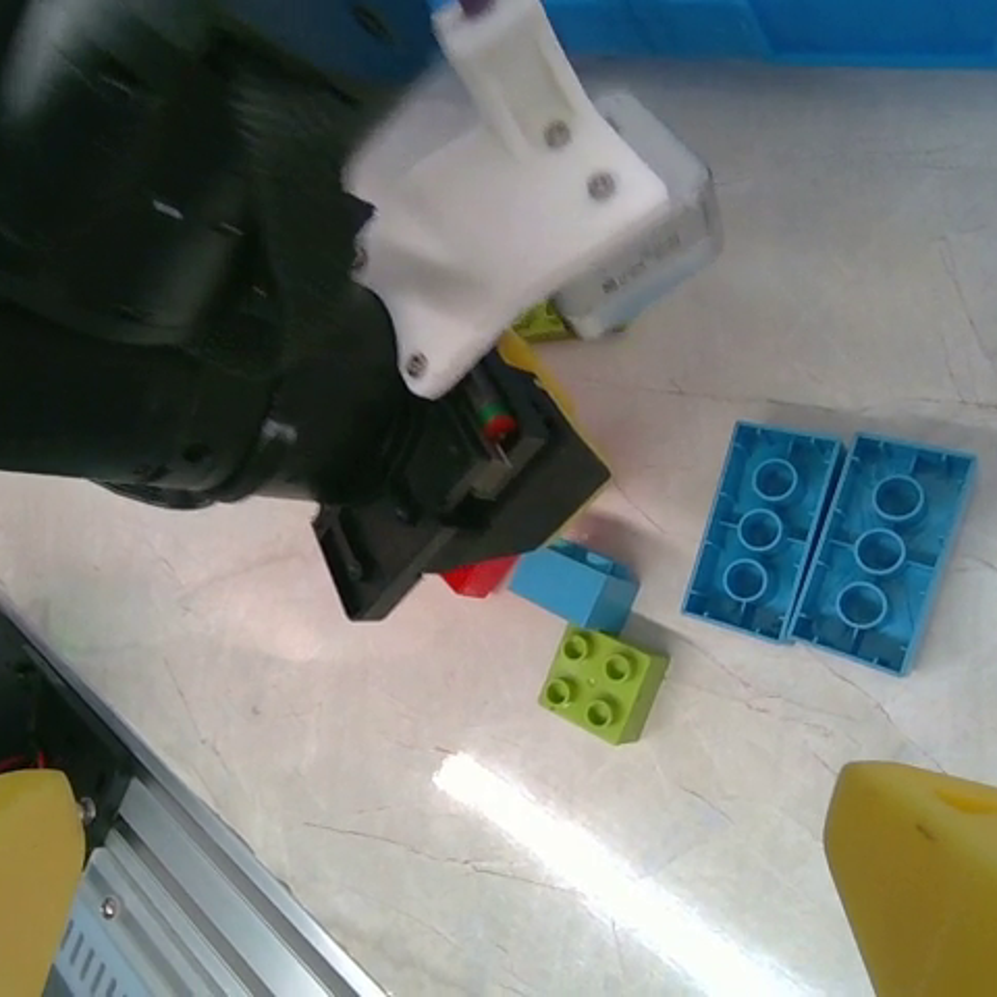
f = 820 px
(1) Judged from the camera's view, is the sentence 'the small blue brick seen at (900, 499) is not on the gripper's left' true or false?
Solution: true
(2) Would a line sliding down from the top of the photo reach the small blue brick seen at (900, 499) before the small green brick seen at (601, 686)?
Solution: yes
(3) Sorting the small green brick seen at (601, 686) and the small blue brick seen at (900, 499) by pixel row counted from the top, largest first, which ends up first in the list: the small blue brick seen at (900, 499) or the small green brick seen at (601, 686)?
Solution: the small green brick
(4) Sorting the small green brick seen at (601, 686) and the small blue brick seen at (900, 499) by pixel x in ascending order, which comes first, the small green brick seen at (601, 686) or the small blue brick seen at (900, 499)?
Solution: the small green brick
